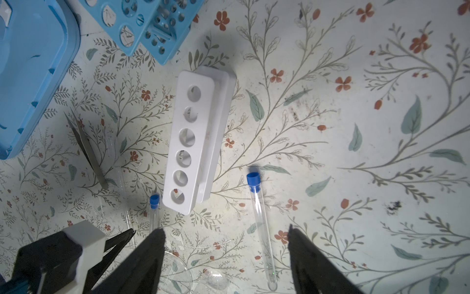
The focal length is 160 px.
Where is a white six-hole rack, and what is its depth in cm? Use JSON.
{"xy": [198, 142], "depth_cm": 15.9}
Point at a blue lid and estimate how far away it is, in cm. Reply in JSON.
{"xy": [33, 76], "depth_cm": 26.0}
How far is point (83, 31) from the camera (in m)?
0.22
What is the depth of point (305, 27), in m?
0.15
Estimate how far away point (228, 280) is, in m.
0.26
